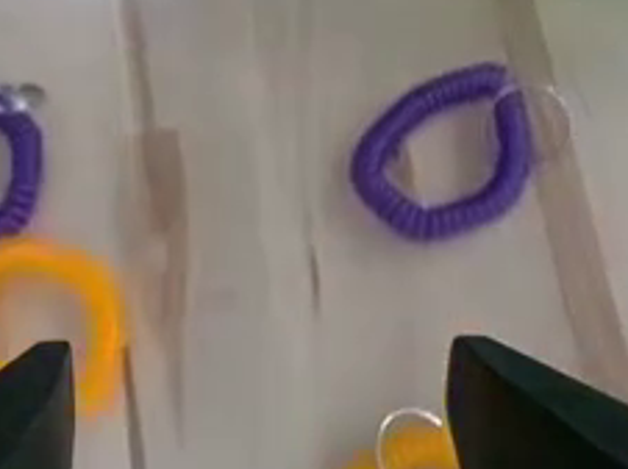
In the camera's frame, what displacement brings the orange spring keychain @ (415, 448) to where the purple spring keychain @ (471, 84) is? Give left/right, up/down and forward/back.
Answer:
right: 0.022 m, up: 0.097 m, forward: 0.024 m
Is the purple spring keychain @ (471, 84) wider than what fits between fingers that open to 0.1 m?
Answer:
no
